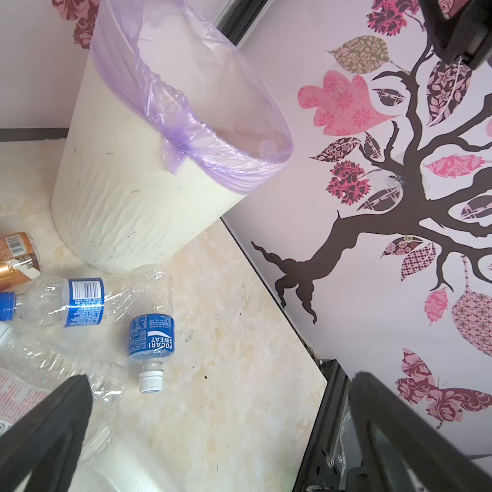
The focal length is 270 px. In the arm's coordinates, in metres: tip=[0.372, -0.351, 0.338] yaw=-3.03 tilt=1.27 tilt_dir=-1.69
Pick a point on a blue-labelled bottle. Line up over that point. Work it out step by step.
Blue-labelled bottle: pixel (152, 326)
Going straight down, the gripper lands at: (33, 466)
Offset right in the picture ≈ 0.081 m
Offset up in the picture ≈ 0.139 m
Picture right, in the arm's axes = (cos(yaw), sin(yaw)) = (cos(-3.03), sin(-3.03)) = (-0.994, -0.111)
Picture up, in the arm's axes = (-sin(yaw), cos(yaw)) = (0.111, -0.994)
Move = offset right × picture right + offset up × picture up = 0.081 × (-0.994, -0.111) + 0.139 × (0.111, -0.994) = (-0.065, -0.147) m
Target = tip + move = (0.372, -0.351) + (-0.065, -0.147) = (0.307, -0.498) m
Length of the move = √((-0.065)² + (-0.147)²) = 0.161 m
Lined up before the move (within 0.02 m)? 0.161 ≥ 0.02, so no
